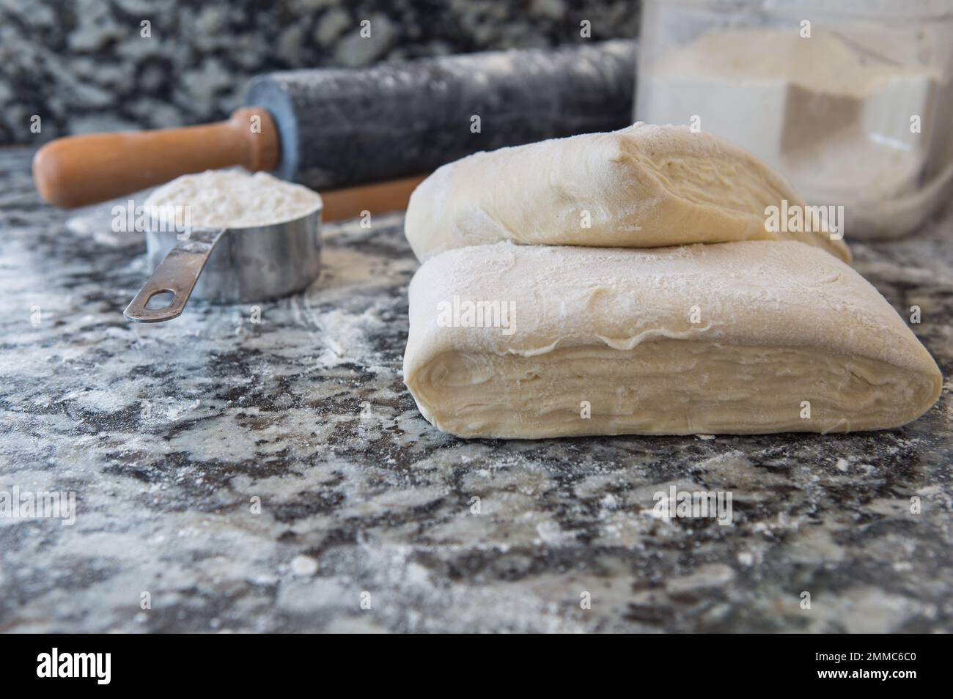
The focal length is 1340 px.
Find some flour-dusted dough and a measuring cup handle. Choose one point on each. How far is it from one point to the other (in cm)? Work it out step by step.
Flour-dusted dough: pixel (656, 344), depth ≈ 47.4 cm
Measuring cup handle: pixel (174, 277), depth ≈ 51.9 cm
Offset in the image plane ≈ 18.2 cm
Depth offset = 51.9 − 47.4 = 4.5 cm
Total distance = √(offset in the image plane² + depth offset²) = √(18.2² + 4.5²) = 18.7 cm
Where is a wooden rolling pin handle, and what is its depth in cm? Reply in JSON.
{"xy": [152, 156], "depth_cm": 62.9}
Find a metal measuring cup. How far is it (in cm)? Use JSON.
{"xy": [229, 266], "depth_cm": 57.1}
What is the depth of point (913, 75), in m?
0.637
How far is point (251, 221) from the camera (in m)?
0.569
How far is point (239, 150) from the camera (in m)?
0.662
